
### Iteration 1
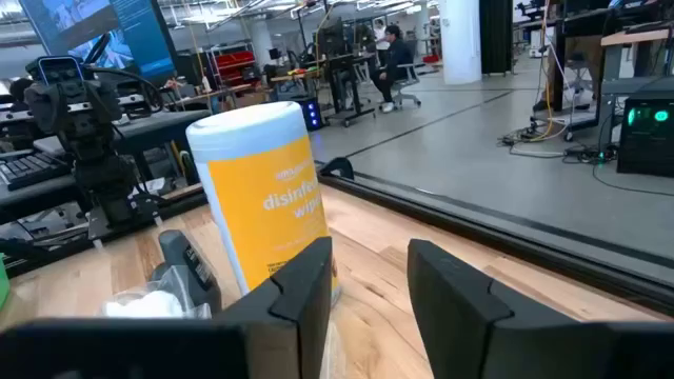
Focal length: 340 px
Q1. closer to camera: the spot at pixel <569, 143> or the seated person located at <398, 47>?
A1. spot at pixel <569, 143>

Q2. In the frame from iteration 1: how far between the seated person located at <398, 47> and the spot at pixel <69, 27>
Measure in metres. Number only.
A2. 5.20

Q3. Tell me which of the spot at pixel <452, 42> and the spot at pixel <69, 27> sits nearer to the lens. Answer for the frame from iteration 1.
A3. spot at pixel <69, 27>


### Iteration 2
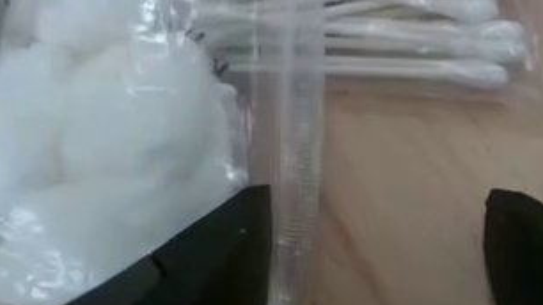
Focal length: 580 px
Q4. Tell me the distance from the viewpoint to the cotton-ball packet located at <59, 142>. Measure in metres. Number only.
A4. 0.11

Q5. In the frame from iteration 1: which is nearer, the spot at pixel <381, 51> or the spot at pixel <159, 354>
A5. spot at pixel <159, 354>


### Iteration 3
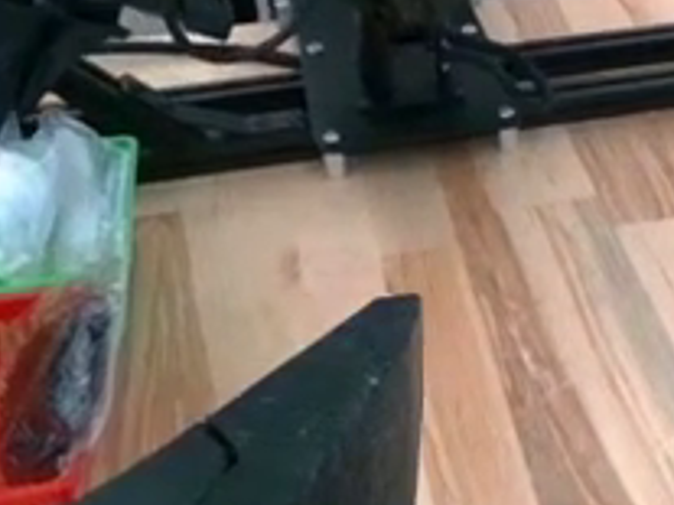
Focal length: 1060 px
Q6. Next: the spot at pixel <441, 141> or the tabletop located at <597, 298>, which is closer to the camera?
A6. tabletop located at <597, 298>

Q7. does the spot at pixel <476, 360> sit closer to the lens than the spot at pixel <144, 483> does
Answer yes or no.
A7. no

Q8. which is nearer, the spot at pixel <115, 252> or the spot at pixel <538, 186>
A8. spot at pixel <115, 252>


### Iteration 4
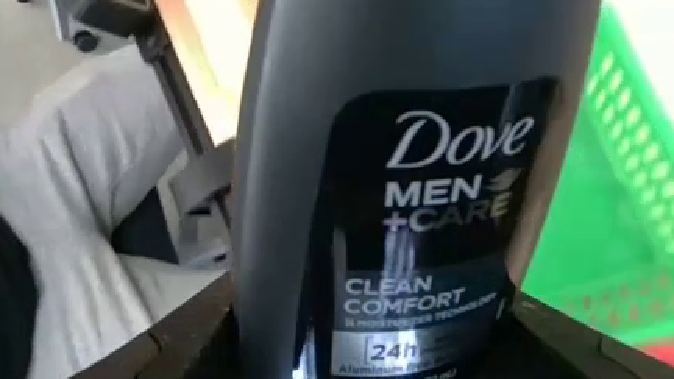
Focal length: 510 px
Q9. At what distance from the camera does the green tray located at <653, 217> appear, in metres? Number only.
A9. 0.20

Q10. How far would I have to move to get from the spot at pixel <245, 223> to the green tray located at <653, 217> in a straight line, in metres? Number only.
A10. 0.19

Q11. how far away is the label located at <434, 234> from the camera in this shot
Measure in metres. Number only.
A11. 0.07

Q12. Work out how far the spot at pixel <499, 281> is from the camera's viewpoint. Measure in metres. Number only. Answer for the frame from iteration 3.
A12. 0.56

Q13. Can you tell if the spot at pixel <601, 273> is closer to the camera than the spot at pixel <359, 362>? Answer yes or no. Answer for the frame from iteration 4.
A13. no

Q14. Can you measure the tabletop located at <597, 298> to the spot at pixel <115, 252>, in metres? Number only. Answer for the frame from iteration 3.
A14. 0.24

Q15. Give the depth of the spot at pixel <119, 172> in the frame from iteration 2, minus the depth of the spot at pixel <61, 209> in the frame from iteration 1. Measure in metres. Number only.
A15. -0.89

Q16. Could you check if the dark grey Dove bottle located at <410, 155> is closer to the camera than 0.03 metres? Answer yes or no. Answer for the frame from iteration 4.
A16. no

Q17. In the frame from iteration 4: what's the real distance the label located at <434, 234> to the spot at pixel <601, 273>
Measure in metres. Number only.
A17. 0.19

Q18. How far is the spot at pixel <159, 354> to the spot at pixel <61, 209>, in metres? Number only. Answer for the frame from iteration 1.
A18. 1.26

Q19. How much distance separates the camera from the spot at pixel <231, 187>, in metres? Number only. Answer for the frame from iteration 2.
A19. 0.12

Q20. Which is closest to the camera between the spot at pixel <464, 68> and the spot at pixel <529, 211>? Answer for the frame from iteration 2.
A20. spot at pixel <529, 211>

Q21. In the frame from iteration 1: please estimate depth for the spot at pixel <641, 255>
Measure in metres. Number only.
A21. 1.70

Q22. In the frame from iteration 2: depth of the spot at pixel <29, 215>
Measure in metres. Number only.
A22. 0.11

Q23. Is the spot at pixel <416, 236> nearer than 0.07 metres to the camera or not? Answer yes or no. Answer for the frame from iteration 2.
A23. no

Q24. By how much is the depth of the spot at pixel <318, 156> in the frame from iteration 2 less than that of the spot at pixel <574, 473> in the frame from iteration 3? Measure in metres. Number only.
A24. 0.34

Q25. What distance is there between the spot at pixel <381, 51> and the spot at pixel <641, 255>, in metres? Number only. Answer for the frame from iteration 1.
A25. 4.87

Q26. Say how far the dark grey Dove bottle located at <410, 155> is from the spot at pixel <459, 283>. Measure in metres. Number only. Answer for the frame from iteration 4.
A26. 0.02

